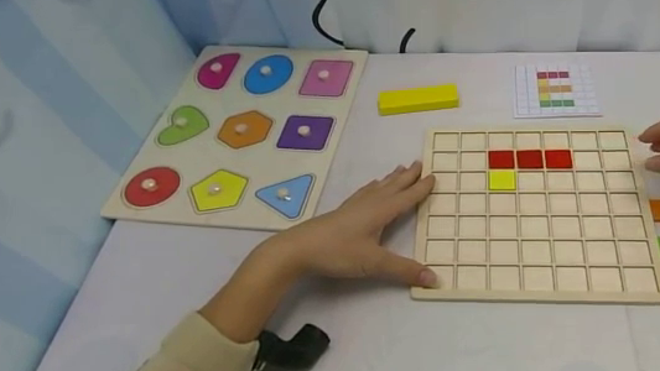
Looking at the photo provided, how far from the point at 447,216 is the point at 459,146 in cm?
9.7

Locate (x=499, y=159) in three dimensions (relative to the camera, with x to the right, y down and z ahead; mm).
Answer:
(176, -29, 610)

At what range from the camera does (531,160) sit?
23.66 inches

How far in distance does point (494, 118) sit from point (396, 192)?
6.36 inches

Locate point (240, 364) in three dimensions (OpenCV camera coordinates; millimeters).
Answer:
(-64, 147, 475)

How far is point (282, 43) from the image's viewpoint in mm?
768

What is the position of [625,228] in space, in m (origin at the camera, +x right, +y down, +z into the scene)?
(0.275, 0.046, 0.531)

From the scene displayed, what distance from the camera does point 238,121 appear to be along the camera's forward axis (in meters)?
0.720

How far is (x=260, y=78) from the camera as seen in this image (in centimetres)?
75.4

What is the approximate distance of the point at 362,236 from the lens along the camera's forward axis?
52.0cm

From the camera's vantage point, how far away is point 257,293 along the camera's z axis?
48.0 cm

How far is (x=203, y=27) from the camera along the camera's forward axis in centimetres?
79.8

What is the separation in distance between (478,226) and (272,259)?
20.3 cm

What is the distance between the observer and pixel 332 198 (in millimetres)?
626

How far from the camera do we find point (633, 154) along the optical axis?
1.883ft

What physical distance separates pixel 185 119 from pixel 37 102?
0.166m

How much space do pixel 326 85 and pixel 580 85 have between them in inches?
11.90

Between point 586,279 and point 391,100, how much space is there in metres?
0.312
